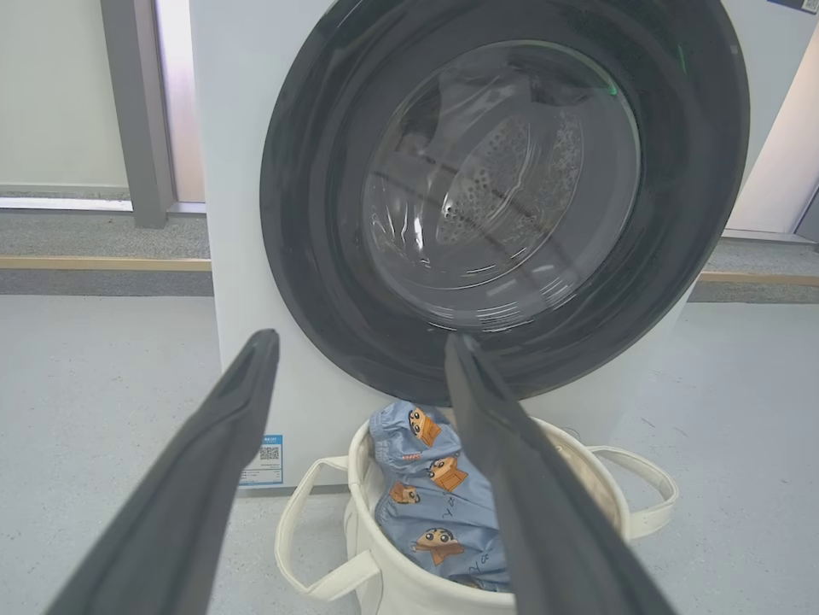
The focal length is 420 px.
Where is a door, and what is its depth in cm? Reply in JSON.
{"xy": [316, 214], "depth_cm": 39.7}
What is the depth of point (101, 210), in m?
1.237
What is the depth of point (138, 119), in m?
1.083
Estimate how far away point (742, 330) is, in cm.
124.7
